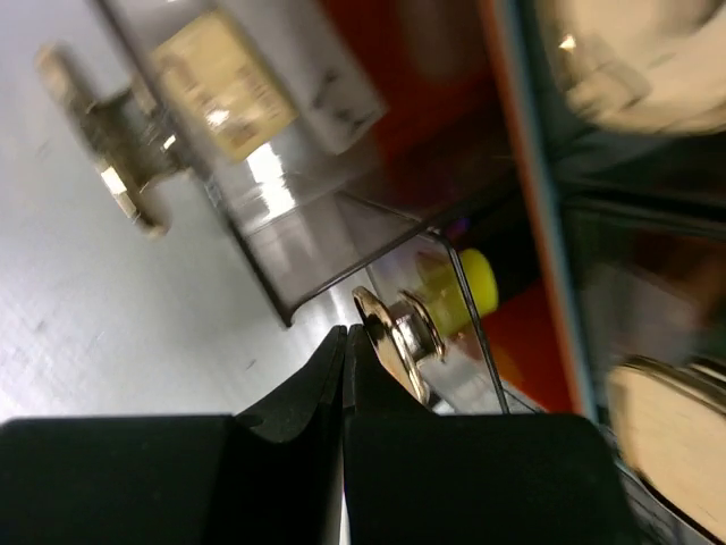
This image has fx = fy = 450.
From where the camera is, is the spot at pixel 238,258 the more distant one compared to the spot at pixel 670,351?
Yep.
Give the depth of the spot at pixel 610,226 relative to the camera. (in inches) Leave out the unit.
3.2
What's the 3D distance the spot at pixel 219,83 to the spot at pixel 238,258? (in inches) Leave out the unit.
2.2
